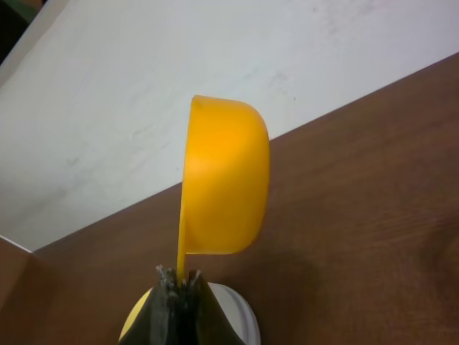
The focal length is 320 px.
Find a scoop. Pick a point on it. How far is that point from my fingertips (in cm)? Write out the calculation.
Where the fingertips would meet: pixel (185, 285), depth: about 9.5 cm
Scoop: pixel (226, 156), depth: about 10.1 cm
Ahead = object depth - fingertip depth = 10.1 - 9.5 = 0.6 cm
Right of the fingertips: about 1.3 cm
Down from the fingertips: about -3.9 cm
Straight-line distance = sqrt(ahead^2 + right^2 + down^2) = sqrt(0.6^2 + 1.3^2 + (-3.9)^2) = 4.2 cm
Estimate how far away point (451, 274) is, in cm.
26.3
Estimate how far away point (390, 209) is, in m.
0.33
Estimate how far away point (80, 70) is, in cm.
51.9
